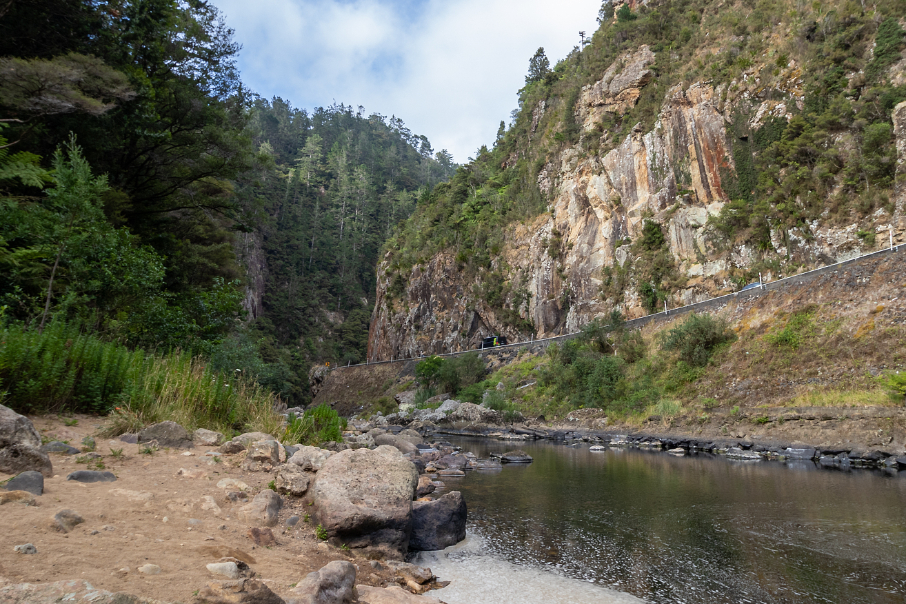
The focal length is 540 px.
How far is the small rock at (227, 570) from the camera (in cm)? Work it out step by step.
Opposite edges: (207, 569), (249, 567)
Physical size ≈ 26.6 cm
Apparent size = √((249 - 207)² + (569 - 567)²) = 42 px
Depth = focal length · physical size / apparent size = 540 · 26.6 / 42 = 342.0 cm
